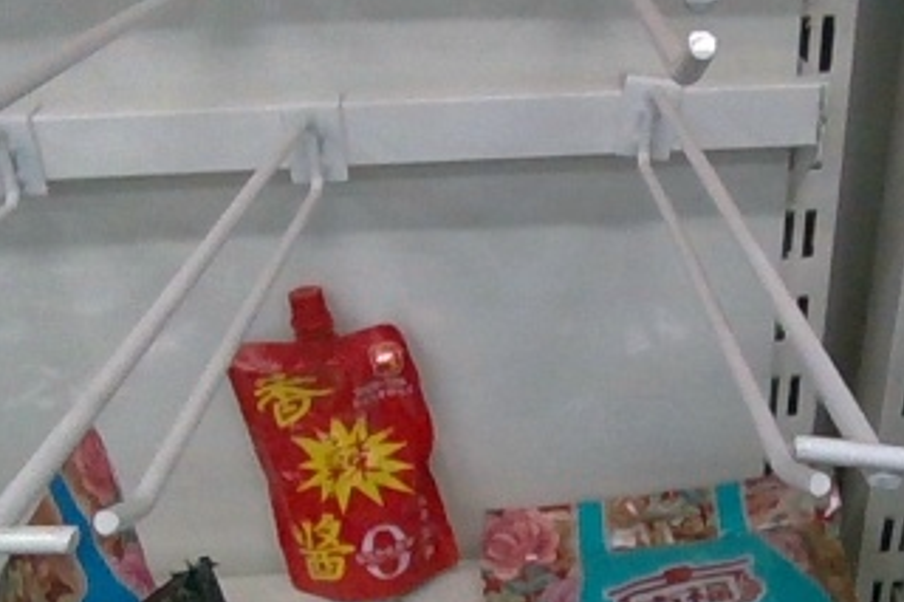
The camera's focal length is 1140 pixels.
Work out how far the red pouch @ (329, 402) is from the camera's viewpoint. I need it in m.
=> 0.576 m
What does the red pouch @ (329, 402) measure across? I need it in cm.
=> 9.0 cm
